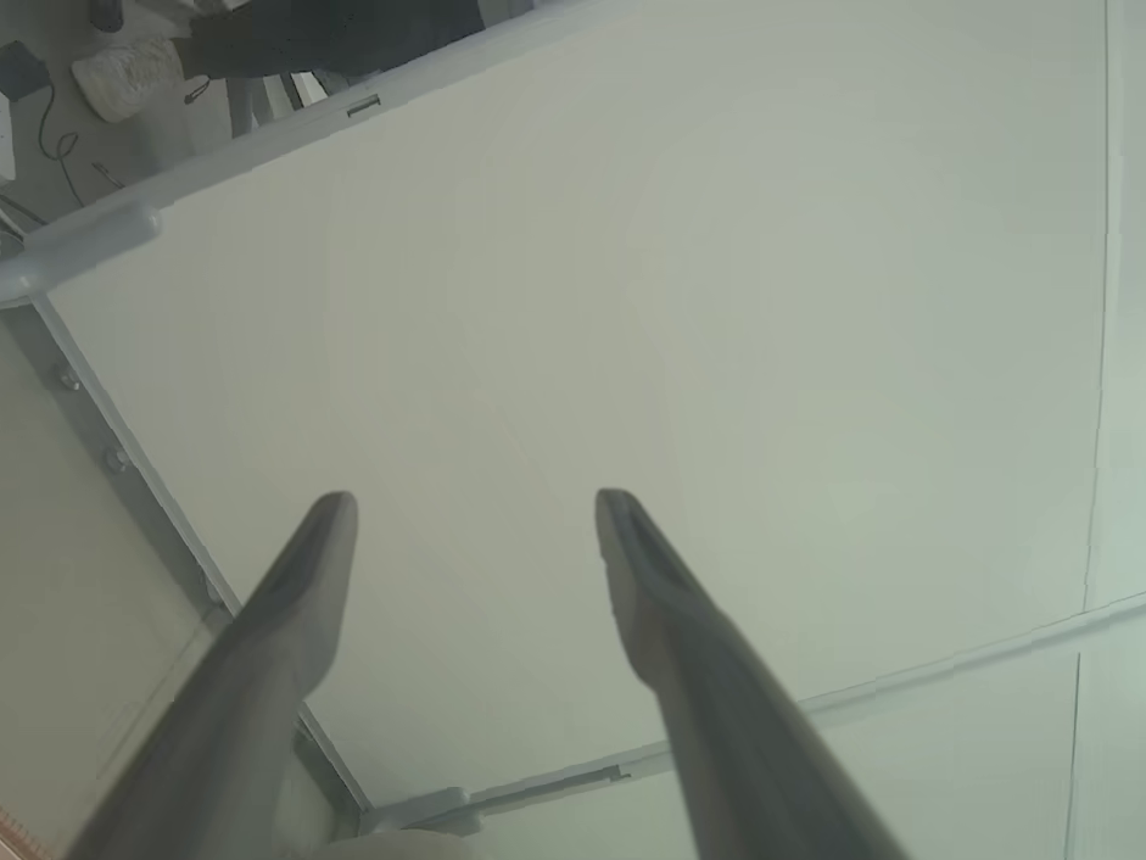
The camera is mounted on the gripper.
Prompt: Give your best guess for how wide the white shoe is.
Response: That'd be about 11.7 centimetres.

